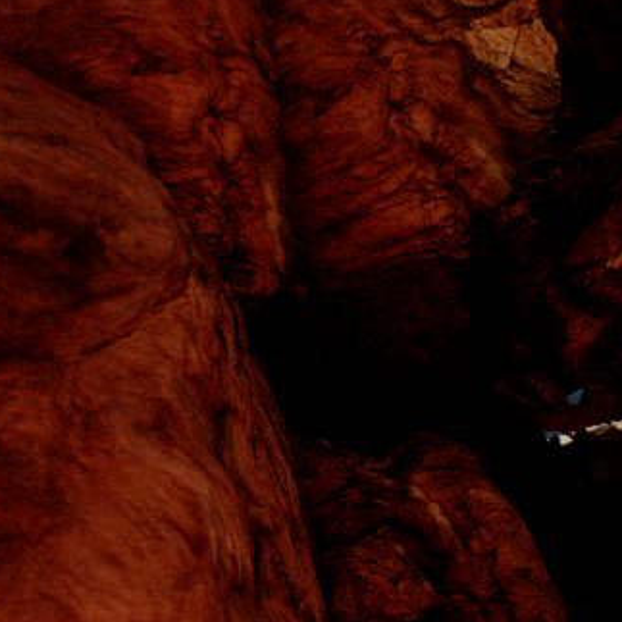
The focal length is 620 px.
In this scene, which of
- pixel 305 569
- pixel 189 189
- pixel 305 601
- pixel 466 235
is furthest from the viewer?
pixel 466 235

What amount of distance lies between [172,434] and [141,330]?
1.80m

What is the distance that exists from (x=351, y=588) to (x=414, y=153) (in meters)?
10.6

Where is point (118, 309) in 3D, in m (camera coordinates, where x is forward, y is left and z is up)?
(10.07, 2.97, 0.02)

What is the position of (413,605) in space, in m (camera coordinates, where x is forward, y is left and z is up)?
(12.50, -2.14, -6.10)

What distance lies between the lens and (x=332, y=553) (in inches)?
523

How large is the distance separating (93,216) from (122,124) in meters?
4.61

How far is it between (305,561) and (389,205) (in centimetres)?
894

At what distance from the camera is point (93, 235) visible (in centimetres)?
1044

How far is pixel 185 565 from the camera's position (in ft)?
26.1

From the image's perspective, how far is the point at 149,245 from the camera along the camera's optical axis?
36.5 feet

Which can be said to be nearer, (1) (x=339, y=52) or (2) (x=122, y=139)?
(2) (x=122, y=139)

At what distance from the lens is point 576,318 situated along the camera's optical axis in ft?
40.0

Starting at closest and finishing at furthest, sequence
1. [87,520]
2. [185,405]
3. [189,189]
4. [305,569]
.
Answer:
[87,520] < [185,405] < [305,569] < [189,189]

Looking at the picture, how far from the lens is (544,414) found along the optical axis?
57.5 feet

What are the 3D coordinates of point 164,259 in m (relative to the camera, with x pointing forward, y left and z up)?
(11.20, 2.51, 0.90)

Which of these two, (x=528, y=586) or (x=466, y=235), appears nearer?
(x=528, y=586)

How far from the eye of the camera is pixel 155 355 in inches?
396

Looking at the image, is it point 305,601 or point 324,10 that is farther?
point 324,10

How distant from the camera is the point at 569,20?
47.9 feet

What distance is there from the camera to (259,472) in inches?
453

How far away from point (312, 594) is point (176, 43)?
41.2 ft

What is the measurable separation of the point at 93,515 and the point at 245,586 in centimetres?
261
